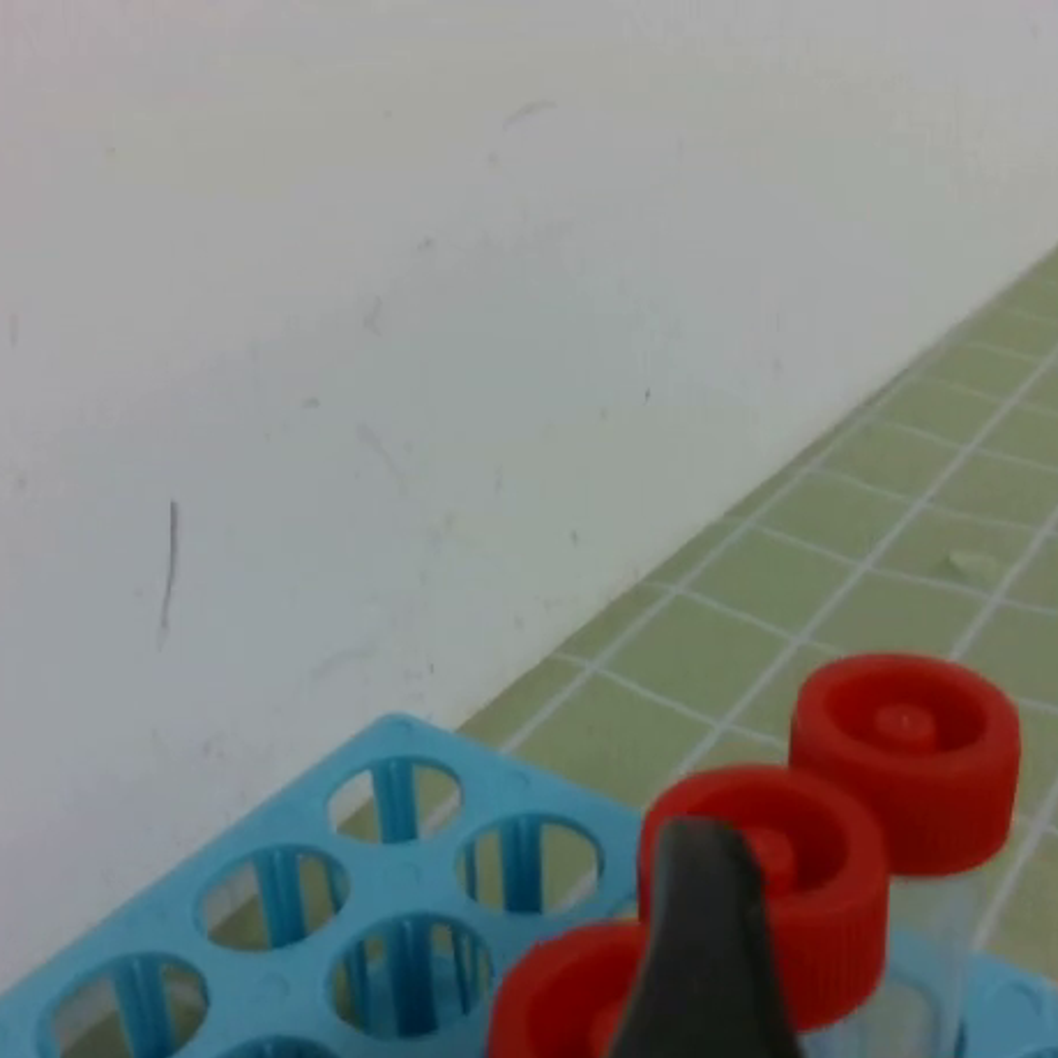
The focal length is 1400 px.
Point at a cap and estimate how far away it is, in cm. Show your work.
Pixel: (913, 736)
Opposite edges: (791, 755), (1018, 775)
Size in the image = √((1018 − 791)² + (775 − 755)²) = 228 px
Actual size ≈ 2.1 cm
Depth = focal length × actual size ÷ size in the image = 1400 × 2.1 ÷ 228 = 12.9 cm
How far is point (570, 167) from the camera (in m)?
0.356
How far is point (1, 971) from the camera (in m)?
0.274
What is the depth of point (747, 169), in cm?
42.9
